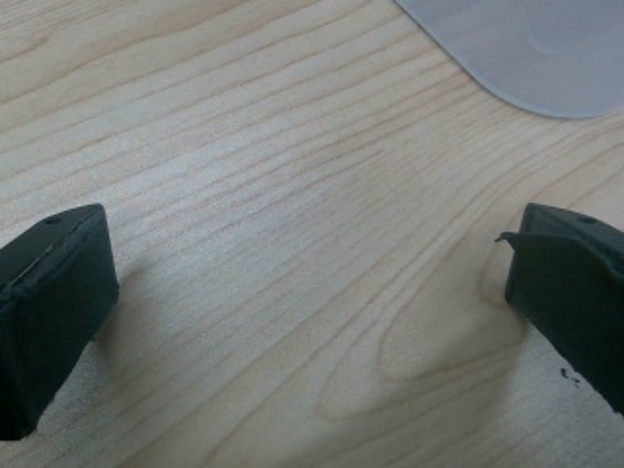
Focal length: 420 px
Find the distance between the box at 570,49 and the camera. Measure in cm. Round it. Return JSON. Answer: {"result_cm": 13}
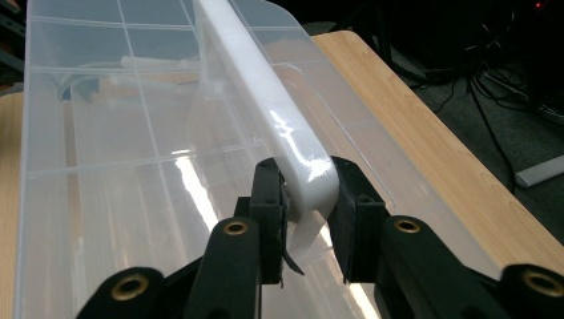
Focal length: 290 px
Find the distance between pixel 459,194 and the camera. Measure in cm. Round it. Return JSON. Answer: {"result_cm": 37}
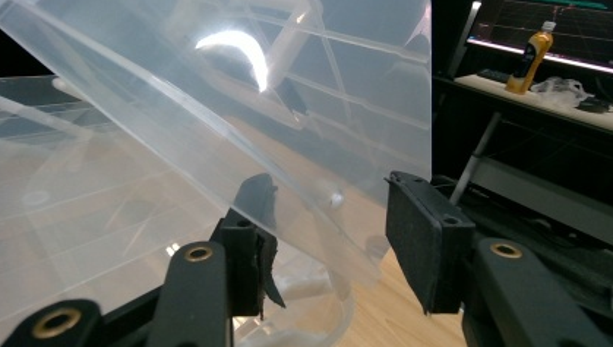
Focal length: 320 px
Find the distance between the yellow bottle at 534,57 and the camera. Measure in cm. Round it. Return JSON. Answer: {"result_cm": 102}
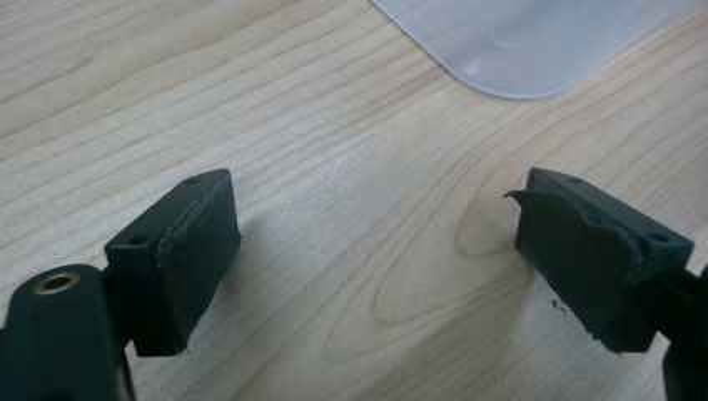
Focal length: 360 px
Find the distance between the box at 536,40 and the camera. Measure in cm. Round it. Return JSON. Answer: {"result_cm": 14}
